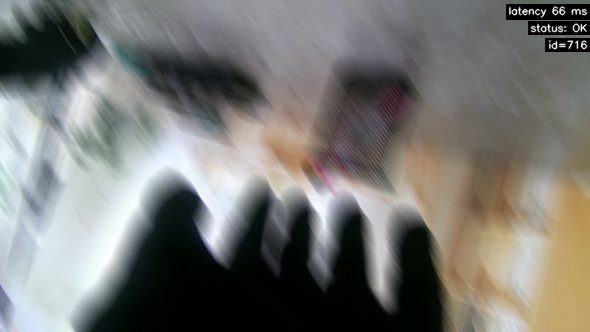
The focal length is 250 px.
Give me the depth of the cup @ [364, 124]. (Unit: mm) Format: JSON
{"estimate_mm": 250}
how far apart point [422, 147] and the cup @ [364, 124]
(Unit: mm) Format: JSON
{"estimate_mm": 299}
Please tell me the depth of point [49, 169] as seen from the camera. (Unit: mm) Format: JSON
{"estimate_mm": 1039}
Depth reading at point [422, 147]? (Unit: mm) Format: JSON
{"estimate_mm": 487}
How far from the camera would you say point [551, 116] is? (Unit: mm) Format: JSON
{"estimate_mm": 212}
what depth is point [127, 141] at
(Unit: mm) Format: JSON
{"estimate_mm": 1000}
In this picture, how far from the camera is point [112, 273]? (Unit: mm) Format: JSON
{"estimate_mm": 806}
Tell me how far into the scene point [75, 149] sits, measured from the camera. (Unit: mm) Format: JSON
{"estimate_mm": 1030}
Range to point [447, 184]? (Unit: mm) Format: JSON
{"estimate_mm": 456}
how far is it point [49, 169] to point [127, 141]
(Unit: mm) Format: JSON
{"estimate_mm": 378}
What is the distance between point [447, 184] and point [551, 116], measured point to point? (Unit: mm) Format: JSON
{"estimate_mm": 262}
